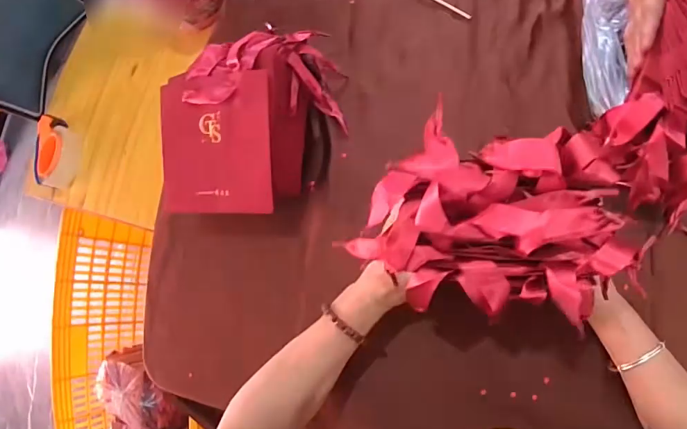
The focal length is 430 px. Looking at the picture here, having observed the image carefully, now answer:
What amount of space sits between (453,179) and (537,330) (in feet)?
0.712

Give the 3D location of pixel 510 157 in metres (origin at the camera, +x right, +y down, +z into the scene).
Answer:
(0.099, -0.037, 0.245)

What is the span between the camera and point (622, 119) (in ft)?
1.008

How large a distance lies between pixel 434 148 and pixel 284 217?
0.241 meters

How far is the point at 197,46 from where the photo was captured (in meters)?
0.665

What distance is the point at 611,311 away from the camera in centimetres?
31.0

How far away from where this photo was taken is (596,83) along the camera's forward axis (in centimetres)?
37.4

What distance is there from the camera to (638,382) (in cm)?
28.6

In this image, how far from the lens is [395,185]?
0.279m

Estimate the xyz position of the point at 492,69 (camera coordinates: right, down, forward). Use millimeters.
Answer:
(155, -167, 438)

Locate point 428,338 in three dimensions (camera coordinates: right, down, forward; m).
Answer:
(0.081, 0.121, 0.397)

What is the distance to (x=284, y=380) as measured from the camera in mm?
354

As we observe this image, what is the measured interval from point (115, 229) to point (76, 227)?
0.129 meters

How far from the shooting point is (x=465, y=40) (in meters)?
0.455

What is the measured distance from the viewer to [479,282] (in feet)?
0.887
